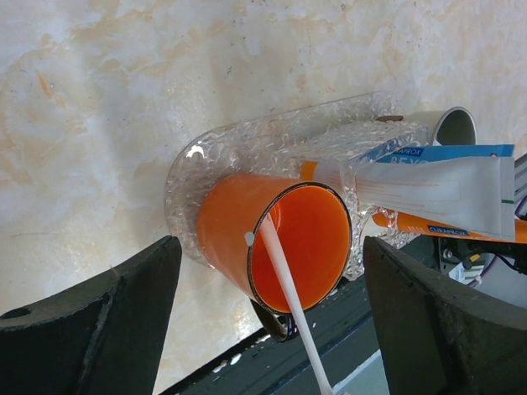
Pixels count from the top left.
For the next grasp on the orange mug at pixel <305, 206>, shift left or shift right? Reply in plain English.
Right, as far as I can tell.
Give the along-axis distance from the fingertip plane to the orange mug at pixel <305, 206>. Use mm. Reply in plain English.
The orange mug at pixel <305, 206> is 88 mm ahead.
